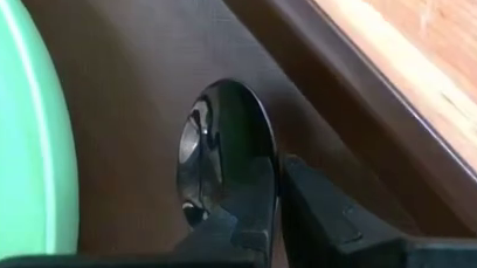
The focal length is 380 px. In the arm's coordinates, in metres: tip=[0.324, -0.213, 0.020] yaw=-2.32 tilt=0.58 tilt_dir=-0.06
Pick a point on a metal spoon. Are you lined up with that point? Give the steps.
Metal spoon: pixel (221, 148)
Going straight down, the gripper lands at: (294, 164)
Error right in the image: about -0.019 m
Error up in the image: about 0.006 m
Image right, in the arm's axes = (cos(yaw), sin(yaw)) = (cos(-2.32), sin(-2.32)) = (-0.681, -0.732)
Image up, in the arm's axes = (-sin(yaw), cos(yaw)) = (0.732, -0.681)
Move = error right * image right + error up * image up = -0.019 * (-0.681, -0.732) + 0.006 * (0.732, -0.681) = (0.017, 0.010) m
Goal = tip + move = (0.324, -0.213) + (0.017, 0.010) = (0.341, -0.203) m
Length of the move = sqrt(0.017^2 + 0.010^2) = 0.01972 m
Lined up (within 0.02 m)? 0.01972 < 0.02, so yes
